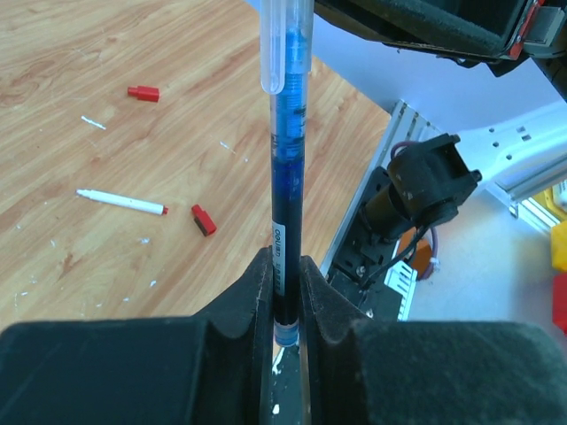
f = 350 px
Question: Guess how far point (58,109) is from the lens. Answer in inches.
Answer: About 14.0 inches

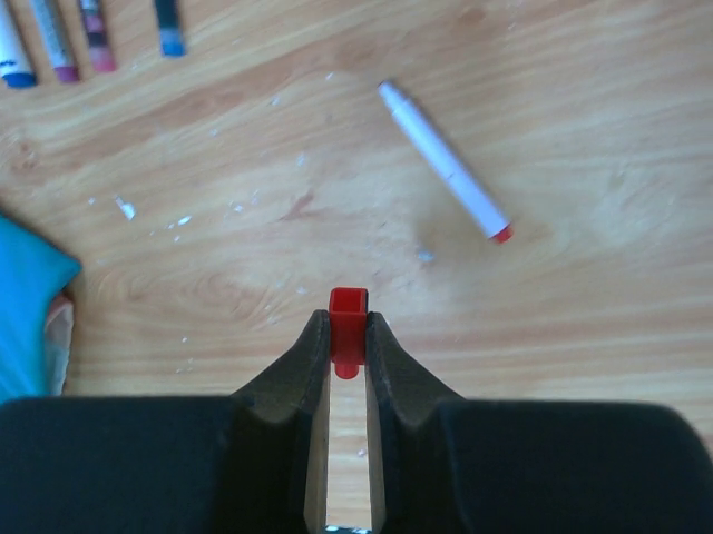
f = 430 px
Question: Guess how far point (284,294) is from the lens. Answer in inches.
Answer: About 9.3 inches

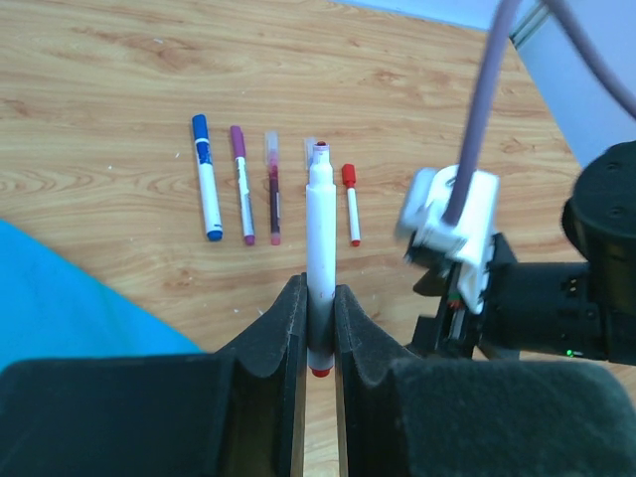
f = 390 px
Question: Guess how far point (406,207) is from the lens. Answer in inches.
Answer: About 7.8 inches

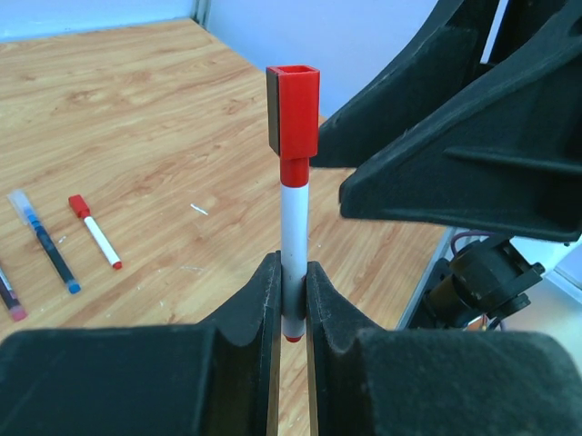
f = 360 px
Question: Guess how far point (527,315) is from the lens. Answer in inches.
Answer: About 22.7 inches

